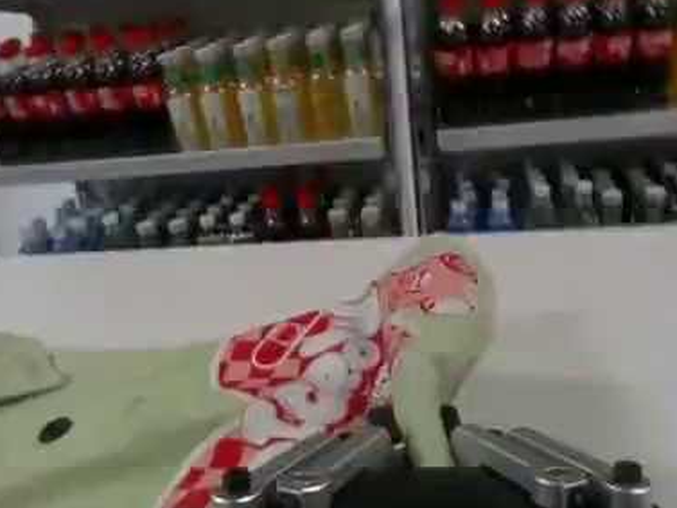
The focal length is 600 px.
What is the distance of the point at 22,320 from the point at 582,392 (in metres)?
0.379

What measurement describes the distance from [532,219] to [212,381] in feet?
3.162

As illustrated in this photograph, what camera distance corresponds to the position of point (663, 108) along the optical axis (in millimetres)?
1042

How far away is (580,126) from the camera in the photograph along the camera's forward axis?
1.064m

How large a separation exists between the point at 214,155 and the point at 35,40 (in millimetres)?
468

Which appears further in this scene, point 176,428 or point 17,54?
point 17,54

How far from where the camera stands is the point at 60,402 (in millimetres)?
332

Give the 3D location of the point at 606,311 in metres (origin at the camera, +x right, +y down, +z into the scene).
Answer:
(0.158, 0.034, 0.335)

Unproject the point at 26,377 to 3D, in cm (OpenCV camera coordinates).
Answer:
(-17.9, 7.2, 35.7)

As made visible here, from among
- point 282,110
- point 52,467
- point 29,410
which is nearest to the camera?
point 52,467

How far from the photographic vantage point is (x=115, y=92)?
49.66 inches

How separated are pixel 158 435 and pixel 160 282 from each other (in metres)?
0.197

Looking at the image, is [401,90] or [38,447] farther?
[401,90]

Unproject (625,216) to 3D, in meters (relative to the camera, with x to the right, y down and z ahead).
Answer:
(0.580, -0.077, 1.153)

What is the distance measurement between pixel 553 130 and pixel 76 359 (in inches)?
37.13

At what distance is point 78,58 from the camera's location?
1.268m

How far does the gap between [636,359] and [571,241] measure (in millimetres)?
162

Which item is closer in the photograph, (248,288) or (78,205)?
(248,288)

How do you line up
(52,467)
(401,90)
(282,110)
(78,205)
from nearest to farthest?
1. (52,467)
2. (401,90)
3. (282,110)
4. (78,205)

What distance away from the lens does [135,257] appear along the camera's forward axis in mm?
530

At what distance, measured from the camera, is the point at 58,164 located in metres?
1.301

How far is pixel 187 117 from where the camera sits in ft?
4.096

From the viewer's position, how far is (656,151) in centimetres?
127.0
